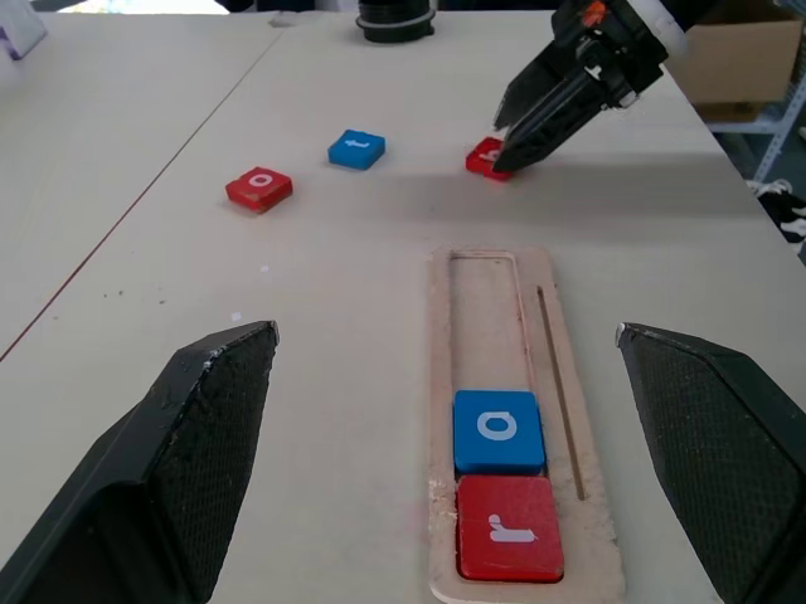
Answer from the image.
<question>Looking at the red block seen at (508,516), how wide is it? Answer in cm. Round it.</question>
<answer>Approx. 3 centimeters</answer>
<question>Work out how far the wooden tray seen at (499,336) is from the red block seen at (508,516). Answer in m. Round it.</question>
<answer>Approx. 0.08 meters</answer>
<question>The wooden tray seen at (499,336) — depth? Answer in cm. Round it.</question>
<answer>Approx. 22 centimeters</answer>
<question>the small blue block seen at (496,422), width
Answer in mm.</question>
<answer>Approx. 31 millimeters</answer>
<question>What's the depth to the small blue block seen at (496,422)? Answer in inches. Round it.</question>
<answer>Approx. 7 inches</answer>
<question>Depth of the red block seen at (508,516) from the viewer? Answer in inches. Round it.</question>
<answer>Approx. 6 inches</answer>
